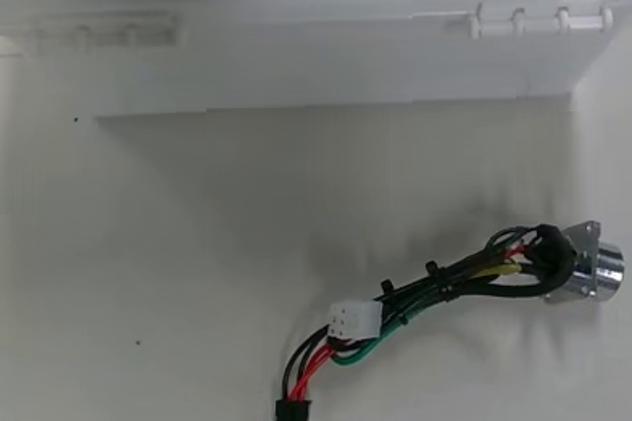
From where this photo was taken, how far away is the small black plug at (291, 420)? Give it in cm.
Approx. 25.8 centimeters.
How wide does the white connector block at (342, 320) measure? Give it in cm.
Approx. 1.5 centimeters.
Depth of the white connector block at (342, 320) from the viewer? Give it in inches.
Approx. 9.4 inches.
